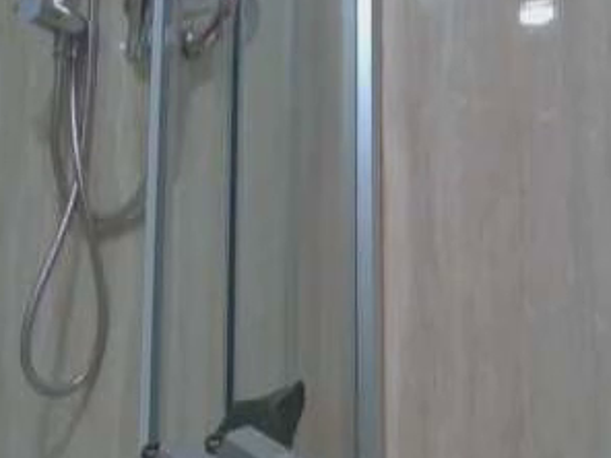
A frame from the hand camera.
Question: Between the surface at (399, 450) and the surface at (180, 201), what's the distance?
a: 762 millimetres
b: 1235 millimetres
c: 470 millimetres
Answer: c

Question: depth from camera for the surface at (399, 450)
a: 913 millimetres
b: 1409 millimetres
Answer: a

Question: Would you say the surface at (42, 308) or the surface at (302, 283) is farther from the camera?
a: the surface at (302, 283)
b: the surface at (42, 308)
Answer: b

